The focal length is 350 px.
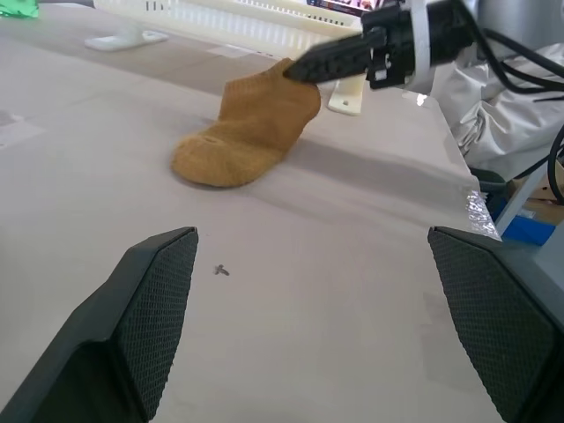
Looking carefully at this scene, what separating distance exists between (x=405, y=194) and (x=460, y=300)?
0.22m

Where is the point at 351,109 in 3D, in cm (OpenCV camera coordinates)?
(9.2, -13.6, 45.2)

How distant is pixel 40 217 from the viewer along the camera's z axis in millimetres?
190

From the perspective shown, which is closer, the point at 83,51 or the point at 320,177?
the point at 320,177

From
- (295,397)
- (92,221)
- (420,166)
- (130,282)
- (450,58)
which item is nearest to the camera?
(130,282)

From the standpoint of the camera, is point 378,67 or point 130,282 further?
point 378,67

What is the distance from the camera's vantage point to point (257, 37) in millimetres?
395

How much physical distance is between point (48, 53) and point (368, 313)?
0.49m

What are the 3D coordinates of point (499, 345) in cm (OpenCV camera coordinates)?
(4.5, 2.7, 7.0)

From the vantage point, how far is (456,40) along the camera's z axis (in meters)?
0.23

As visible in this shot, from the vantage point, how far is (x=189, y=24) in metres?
0.41

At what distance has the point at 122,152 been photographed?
0.26 m

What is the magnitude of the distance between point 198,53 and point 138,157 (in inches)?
14.67

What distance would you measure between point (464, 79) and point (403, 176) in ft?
2.02

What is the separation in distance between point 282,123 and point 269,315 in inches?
7.09

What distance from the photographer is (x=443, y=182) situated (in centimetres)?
32.8

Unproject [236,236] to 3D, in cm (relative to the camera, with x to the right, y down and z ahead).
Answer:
(-2.6, 1.4, 20.7)

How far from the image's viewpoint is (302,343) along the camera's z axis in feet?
0.51

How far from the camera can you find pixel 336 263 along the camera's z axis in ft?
0.67

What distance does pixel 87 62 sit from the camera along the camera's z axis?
43.0 cm

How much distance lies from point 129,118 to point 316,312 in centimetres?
25.4

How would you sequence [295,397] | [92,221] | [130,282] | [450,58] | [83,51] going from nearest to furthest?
[130,282] → [295,397] → [92,221] → [450,58] → [83,51]

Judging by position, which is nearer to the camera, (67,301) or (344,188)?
(67,301)
